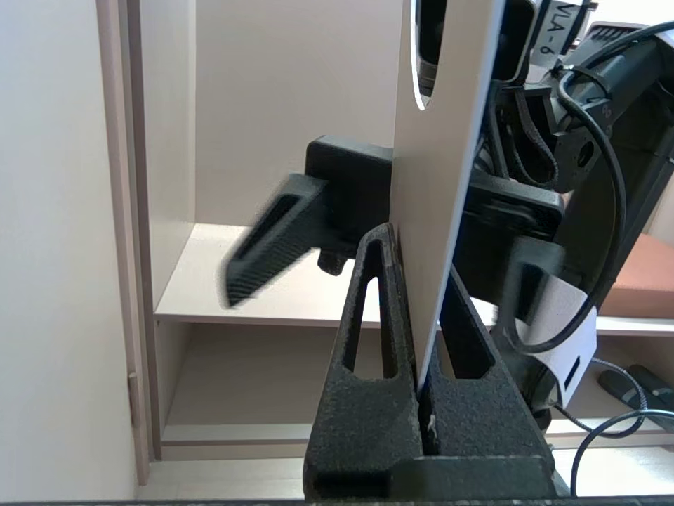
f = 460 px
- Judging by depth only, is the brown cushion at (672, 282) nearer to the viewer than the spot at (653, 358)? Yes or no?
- yes
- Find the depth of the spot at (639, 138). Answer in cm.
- 35.1 cm
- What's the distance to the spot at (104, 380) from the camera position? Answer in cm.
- 72.4 cm
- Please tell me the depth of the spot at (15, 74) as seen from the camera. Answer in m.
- 0.448 m
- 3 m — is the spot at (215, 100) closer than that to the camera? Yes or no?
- yes
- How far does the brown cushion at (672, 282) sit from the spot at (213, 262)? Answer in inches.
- 46.2 in
